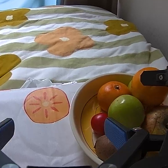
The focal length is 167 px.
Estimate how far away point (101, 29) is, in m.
0.920
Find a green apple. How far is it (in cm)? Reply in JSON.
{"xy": [127, 111], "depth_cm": 20.1}
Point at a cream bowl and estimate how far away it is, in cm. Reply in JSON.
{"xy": [77, 97], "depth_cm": 27.1}
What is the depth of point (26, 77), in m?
0.604
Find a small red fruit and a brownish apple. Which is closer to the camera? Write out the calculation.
Small red fruit: pixel (99, 123), depth ≈ 24.0 cm
Brownish apple: pixel (165, 122), depth ≈ 18.9 cm
Comparison: 18.9 < 24.0
Closer to the camera: brownish apple
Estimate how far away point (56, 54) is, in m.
0.730
